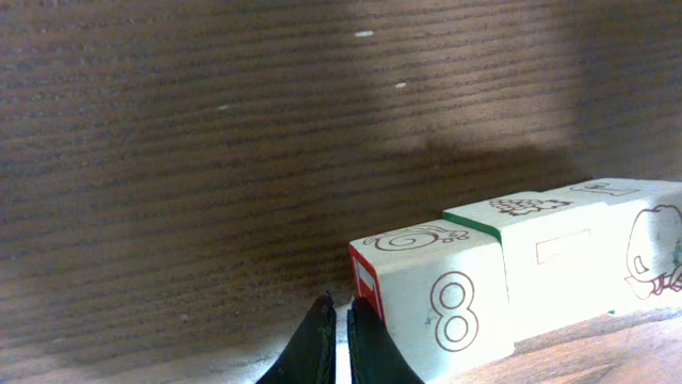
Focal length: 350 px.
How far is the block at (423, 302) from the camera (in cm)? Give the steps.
Physical span ≈ 3.1 cm
Endpoints: (378, 313), (505, 282)
Apparent span = √((505 - 378)² + (313 - 282)²) = 131 px
Depth = focal length · physical span / apparent span = 350 · 3.1 / 131 = 8.3 cm
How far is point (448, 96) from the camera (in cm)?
10.5
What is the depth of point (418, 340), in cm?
7.9
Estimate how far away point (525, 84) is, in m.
0.110
